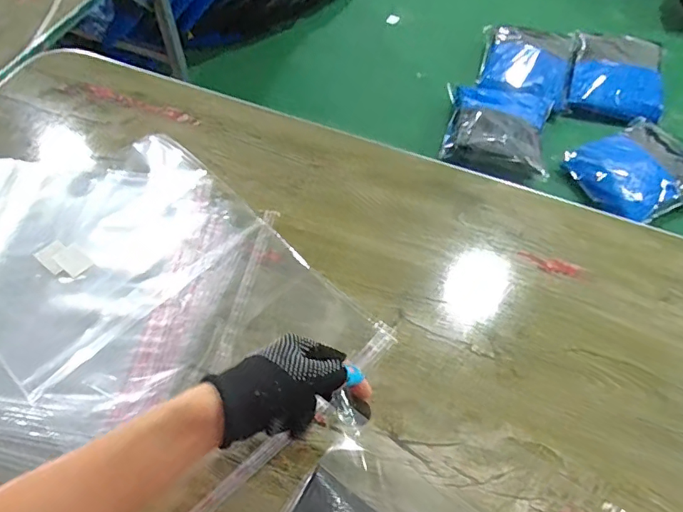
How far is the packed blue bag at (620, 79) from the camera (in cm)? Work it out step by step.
Opposite edges: (568, 84), (663, 84)
Physical span ≈ 26.2 cm
Span in pixels = 663 - 568 = 95 px
Focal length ≈ 500 px
Distance = focal length · physical span / span in pixels = 500 · 26.2 / 95 = 137.9 cm
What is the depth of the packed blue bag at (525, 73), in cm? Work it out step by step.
Opposite edges: (482, 59), (569, 76)
Physical span ≈ 25.0 cm
Span in pixels = √((569 - 482)² + (76 - 59)²) = 89 px
Distance = focal length · physical span / span in pixels = 500 · 25.0 / 89 = 140.4 cm
